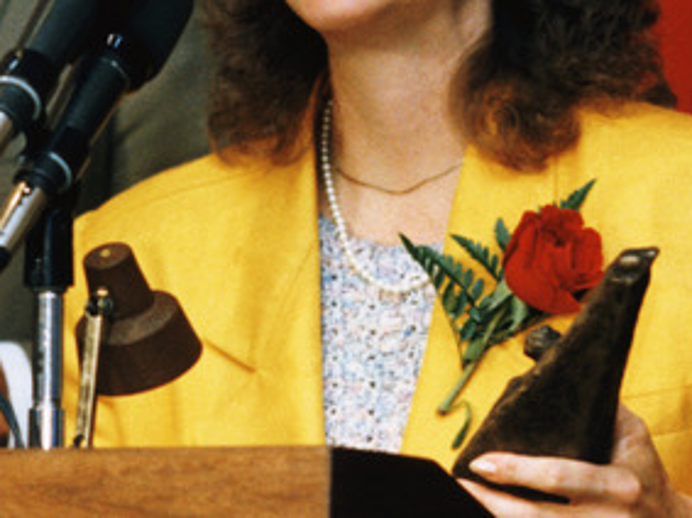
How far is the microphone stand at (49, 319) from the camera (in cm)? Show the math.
Endpoints: (52, 202), (39, 448)
True size: about 19.0 cm
Size in the image = sqrt((52 - 39)^2 + (448 - 202)^2) = 246 px
Focal length: about 4340 px
Depth = focal length * true size / size in the image = 4340 * 19.0 / 246 = 335.2 cm
